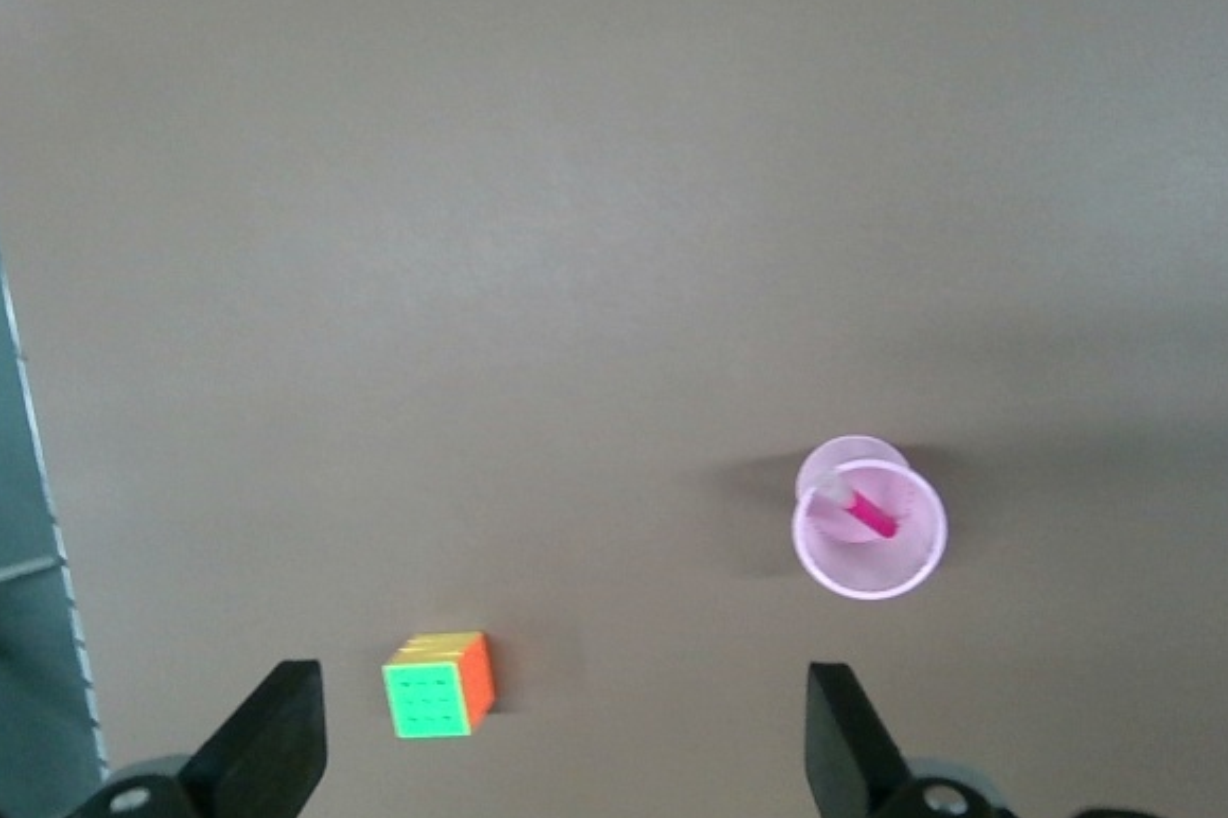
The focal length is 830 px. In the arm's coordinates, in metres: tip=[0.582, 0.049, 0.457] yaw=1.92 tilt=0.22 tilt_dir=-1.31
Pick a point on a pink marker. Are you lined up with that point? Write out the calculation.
Pink marker: at (834, 490)
Going straight down, the gripper lands at: (736, 444)
Error right in the image ≈ 0.068 m
Error up in the image ≈ -0.016 m
Image right, in the arm's axes = (cos(yaw), sin(yaw)) = (cos(1.92), sin(1.92)) = (-0.342, 0.940)
Image up, in the arm's axes = (-sin(yaw), cos(yaw)) = (-0.940, -0.342)
Move = error right × image right + error up × image up = 0.068 × (-0.342, 0.940) + (-0.016) × (-0.940, -0.342) = (-0.008, 0.069) m
New position = tip + move = (0.582, 0.049) + (-0.008, 0.069) = (0.574, 0.118) m
Length of the move = √((-0.008)² + 0.069²) = 0.069 m
Lined up (within 0.02 m)? 0.069 ≥ 0.02, so no
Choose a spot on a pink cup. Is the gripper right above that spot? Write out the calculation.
Pink cup: at (857, 564)
Going straight down, the gripper lands at: (736, 444)
Error right in the image ≈ 0.085 m
Error up in the image ≈ -0.079 m
Image right, in the arm's axes = (cos(yaw), sin(yaw)) = (cos(1.92), sin(1.92)) = (-0.342, 0.940)
Image up, in the arm's axes = (-sin(yaw), cos(yaw)) = (-0.940, -0.342)
Move = error right × image right + error up × image up = 0.085 × (-0.342, 0.940) + (-0.079) × (-0.940, -0.342) = (0.045, 0.107) m
New position = tip + move = (0.582, 0.049) + (0.045, 0.107) = (0.627, 0.156) m
Length of the move = √(0.045² + 0.107²) = 0.116 m
Lined up (within 0.02 m)? 0.116 ≥ 0.02, so no
